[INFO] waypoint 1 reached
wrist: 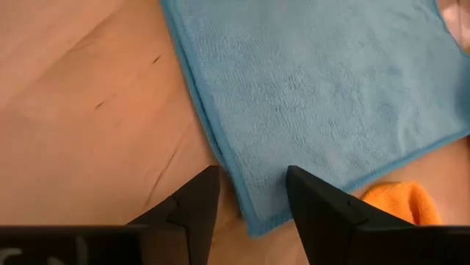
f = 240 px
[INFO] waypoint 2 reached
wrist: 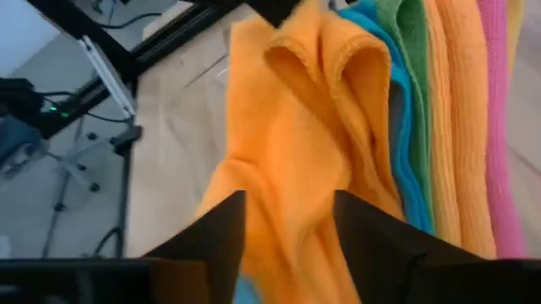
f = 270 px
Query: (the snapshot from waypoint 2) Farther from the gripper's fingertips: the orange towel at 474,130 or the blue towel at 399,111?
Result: the orange towel
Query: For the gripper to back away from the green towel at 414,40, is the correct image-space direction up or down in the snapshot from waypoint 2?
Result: down
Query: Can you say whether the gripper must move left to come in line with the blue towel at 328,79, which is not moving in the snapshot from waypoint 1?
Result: no
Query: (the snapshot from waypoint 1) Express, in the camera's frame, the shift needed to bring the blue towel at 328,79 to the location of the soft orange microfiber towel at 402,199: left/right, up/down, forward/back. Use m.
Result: right by 0.039 metres, down by 0.071 metres, back by 0.011 metres
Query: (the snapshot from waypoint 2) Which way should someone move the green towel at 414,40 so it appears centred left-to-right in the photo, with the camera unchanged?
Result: left
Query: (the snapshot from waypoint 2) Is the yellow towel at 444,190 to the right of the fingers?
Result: yes
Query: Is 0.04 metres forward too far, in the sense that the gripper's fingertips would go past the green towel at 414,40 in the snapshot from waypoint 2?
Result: yes
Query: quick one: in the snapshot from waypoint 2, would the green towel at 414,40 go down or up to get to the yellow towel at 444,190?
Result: down
